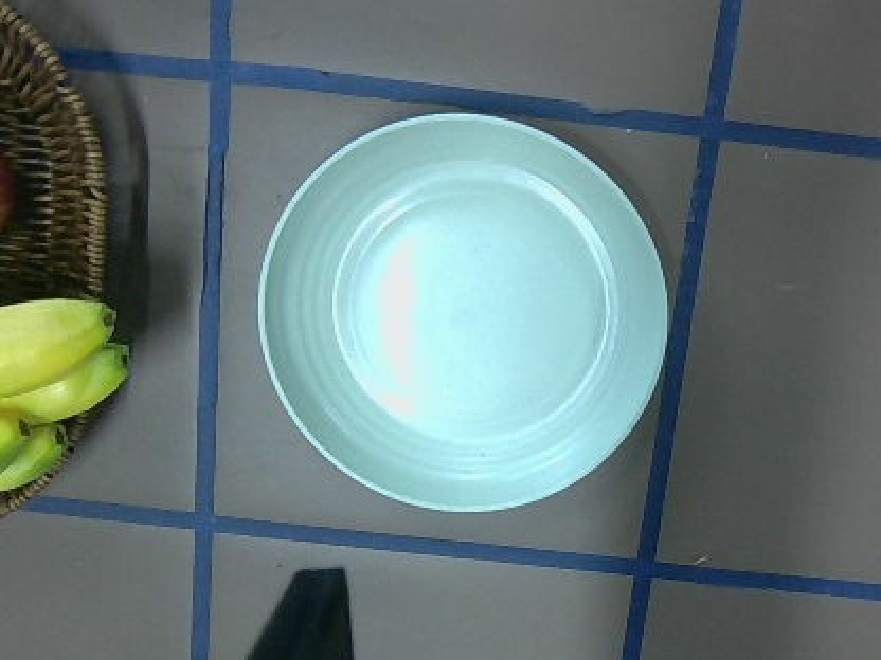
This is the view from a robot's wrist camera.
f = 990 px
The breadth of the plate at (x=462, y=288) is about 195mm.
